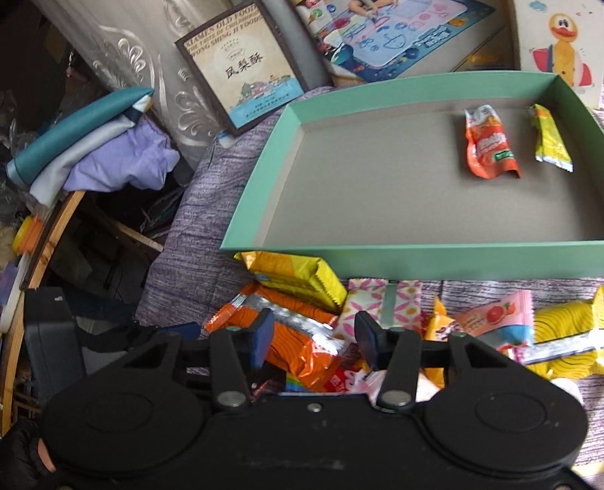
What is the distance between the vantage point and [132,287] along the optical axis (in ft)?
4.35

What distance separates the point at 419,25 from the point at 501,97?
16.4 cm

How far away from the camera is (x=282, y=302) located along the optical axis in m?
0.23

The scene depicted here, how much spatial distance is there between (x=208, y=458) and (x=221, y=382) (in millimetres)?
24

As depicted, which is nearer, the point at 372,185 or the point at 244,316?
the point at 244,316

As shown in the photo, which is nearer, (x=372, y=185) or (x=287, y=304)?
(x=287, y=304)

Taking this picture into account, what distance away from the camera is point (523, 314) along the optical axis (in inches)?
5.23

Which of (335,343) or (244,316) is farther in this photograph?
(244,316)

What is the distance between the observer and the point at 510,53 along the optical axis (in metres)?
0.26

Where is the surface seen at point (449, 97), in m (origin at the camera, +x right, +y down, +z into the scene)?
(0.169, -0.187, 0.282)

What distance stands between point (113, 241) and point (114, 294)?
0.40m

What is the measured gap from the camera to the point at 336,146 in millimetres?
345

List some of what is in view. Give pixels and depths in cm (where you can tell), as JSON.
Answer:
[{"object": "shallow mint-green cardboard tray", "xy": [261, 181], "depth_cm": 31.2}, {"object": "small orange sachet", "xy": [489, 145], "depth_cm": 23.1}, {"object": "glossy orange foil packet", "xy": [298, 350], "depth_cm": 18.8}, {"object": "small yellow sachet", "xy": [551, 141]}]

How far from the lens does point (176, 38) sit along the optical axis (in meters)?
0.36

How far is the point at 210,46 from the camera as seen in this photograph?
0.37 m

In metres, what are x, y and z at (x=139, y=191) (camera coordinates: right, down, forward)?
(-0.686, -0.227, 0.946)

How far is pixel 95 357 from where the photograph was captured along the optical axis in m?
0.16

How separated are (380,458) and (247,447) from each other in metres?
0.02
